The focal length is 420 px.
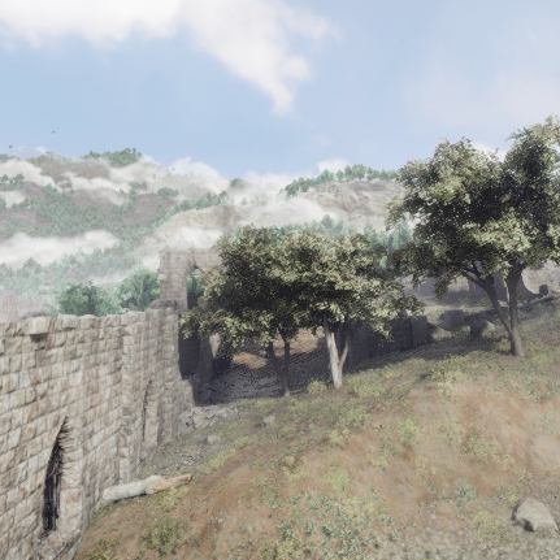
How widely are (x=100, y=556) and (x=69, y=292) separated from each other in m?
27.2

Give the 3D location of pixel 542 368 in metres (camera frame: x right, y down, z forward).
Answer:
(12.64, 4.22, 19.19)

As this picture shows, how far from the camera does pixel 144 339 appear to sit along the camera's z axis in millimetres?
19677

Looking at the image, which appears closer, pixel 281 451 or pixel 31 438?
pixel 31 438

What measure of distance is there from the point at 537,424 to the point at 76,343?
57.0ft

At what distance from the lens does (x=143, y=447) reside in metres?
20.1

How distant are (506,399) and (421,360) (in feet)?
22.7

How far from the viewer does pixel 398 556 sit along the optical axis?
1234cm

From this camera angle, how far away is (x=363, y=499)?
13753 mm

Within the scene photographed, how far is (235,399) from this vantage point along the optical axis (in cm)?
2888

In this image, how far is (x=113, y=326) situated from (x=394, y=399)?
11617mm

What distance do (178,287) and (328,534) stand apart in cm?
2826

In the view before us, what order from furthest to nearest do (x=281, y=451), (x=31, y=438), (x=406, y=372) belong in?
1. (x=406, y=372)
2. (x=281, y=451)
3. (x=31, y=438)

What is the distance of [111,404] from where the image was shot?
1616 cm

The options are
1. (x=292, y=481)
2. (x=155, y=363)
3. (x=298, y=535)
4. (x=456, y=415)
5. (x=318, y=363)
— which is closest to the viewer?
(x=298, y=535)

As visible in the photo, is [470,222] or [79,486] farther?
[470,222]

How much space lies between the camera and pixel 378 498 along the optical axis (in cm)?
1399

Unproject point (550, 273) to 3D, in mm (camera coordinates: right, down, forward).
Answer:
(40181, -874, 57443)

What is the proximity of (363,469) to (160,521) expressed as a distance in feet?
21.1

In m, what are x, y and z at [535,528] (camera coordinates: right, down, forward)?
(7.88, 7.51, 12.86)

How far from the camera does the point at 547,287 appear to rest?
36.5 m

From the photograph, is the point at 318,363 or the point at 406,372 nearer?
the point at 406,372

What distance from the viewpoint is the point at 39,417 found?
11.8 metres
